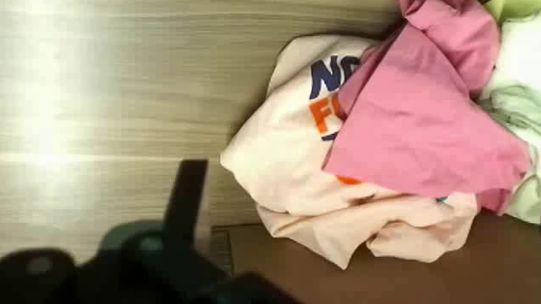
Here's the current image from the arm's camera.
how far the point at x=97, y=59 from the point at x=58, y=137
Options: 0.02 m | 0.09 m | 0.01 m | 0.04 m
0.09 m
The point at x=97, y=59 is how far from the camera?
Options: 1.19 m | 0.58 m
0.58 m
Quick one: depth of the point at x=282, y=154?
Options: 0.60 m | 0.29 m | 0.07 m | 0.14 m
0.60 m
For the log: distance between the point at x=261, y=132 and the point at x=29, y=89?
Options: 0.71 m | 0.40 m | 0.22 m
0.22 m
